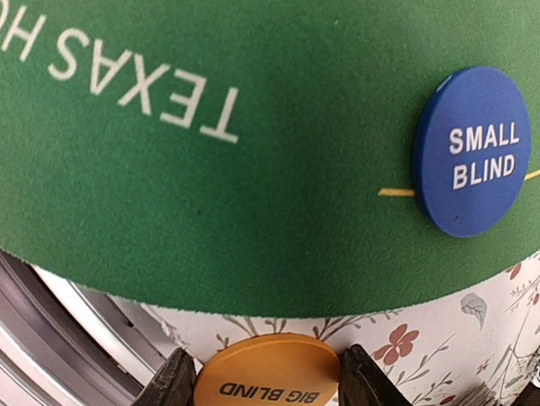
Measured from the camera, is the flowery cloth at x=402, y=344 farther than point x=320, y=115?
A. No
B. Yes
Answer:
B.
Is distance camera to point x=183, y=3 smaller than 4cm?
A. No
B. Yes
Answer:
A.
Q: distance between the flowery cloth at x=402, y=344 and point x=239, y=296?
A. 3cm
B. 25cm
C. 13cm
D. 7cm
Answer:
D.
How far is point x=407, y=384 from me, looking through this camera?
A. 53cm
B. 11cm
C. 5cm
D. 24cm
Answer:
B.
Need depth of point x=157, y=245 from the camera.
A. 27cm
B. 13cm
C. 7cm
D. 3cm
Answer:
C.
